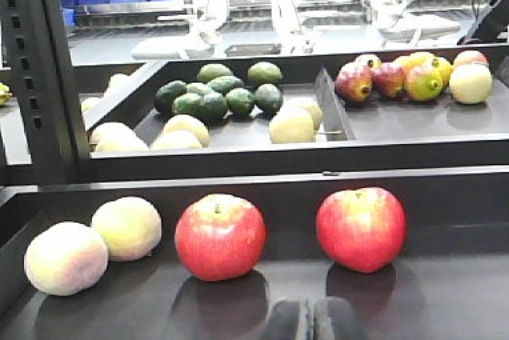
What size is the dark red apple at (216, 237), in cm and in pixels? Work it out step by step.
True span ≈ 9.7 cm
Opposite edges: (175, 237), (265, 237)
Apparent span = 265 - 175 = 90 px
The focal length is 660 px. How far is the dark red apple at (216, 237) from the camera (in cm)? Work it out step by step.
Depth = focal length × true span / apparent span = 660 × 9.7 / 90 = 71.1 cm
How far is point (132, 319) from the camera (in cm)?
66.7
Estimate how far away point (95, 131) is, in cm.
102.8
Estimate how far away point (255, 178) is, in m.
0.822
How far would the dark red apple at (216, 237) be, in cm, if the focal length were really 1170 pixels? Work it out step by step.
Depth = focal length × true span / apparent span = 1170 × 9.7 / 90 = 126.1 cm
